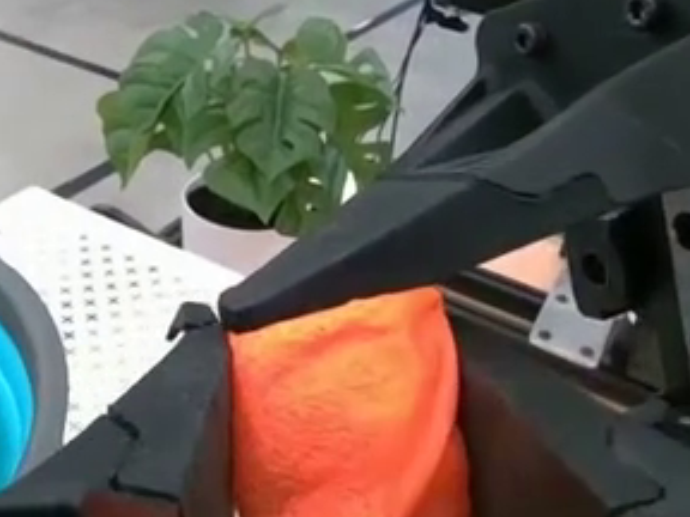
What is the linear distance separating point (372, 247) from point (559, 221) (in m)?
0.025

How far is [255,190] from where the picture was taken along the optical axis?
0.457 m

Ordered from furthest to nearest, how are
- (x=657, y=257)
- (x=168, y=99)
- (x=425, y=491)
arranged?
1. (x=168, y=99)
2. (x=657, y=257)
3. (x=425, y=491)

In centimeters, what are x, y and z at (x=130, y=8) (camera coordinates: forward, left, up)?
(367.8, 106.2, 123.7)

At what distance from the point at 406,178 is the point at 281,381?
3.3cm

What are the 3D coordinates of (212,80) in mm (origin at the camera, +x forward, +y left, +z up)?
(448, 79, 105)

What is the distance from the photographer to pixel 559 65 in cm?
12.7

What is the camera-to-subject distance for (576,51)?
0.124 m

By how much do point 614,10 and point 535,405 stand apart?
65 mm

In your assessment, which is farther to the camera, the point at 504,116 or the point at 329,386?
the point at 504,116

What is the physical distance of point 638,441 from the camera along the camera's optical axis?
0.073 metres

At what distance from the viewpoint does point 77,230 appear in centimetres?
41.9

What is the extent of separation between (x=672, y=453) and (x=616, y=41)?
0.067 m

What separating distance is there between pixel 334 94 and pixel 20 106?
8.331 ft

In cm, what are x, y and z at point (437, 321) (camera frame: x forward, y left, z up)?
(9.9, -1.1, -0.8)

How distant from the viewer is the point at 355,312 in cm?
9.6

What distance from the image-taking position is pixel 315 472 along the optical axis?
0.090 m

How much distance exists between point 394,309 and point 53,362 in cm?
15.8

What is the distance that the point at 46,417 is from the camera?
205 mm

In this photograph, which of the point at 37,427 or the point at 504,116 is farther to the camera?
the point at 37,427

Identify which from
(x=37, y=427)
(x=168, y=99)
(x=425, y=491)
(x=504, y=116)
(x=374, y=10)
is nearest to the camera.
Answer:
(x=425, y=491)

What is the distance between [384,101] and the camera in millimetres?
491
